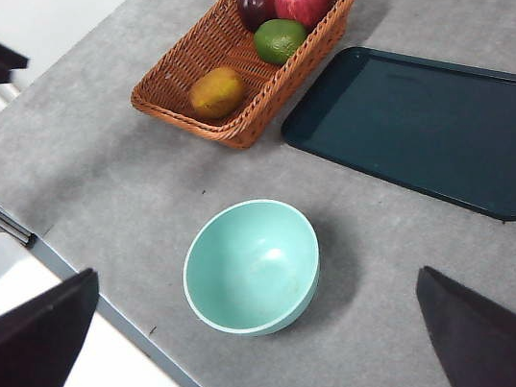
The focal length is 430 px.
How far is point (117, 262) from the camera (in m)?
0.48
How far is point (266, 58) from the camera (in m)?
0.55
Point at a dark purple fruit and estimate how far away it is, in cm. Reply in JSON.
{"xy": [257, 3], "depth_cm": 56.9}
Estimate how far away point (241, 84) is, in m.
0.53
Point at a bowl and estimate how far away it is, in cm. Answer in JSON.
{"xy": [251, 268], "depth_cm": 41.6}
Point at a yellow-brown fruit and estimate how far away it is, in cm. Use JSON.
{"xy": [217, 90], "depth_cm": 51.8}
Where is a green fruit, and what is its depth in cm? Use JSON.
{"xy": [280, 40], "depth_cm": 52.5}
